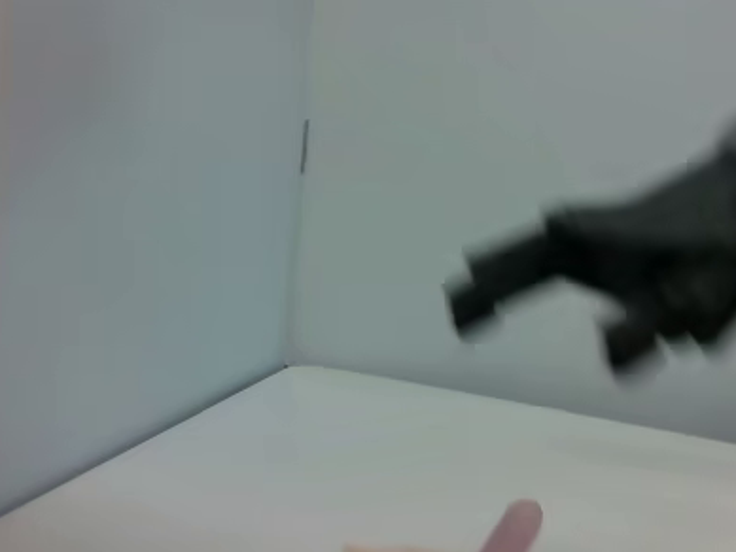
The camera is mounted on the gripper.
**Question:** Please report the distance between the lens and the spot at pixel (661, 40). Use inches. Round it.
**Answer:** 35 inches

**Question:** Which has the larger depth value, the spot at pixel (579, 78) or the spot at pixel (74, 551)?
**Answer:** the spot at pixel (579, 78)

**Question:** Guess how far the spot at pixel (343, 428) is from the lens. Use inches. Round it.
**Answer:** 32 inches

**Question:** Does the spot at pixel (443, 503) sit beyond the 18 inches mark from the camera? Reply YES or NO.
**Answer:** YES

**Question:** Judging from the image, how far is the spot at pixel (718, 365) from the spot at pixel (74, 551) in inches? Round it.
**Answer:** 21 inches

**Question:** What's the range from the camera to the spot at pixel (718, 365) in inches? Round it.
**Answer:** 36 inches

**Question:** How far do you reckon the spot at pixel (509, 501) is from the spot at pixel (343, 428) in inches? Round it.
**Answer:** 6 inches

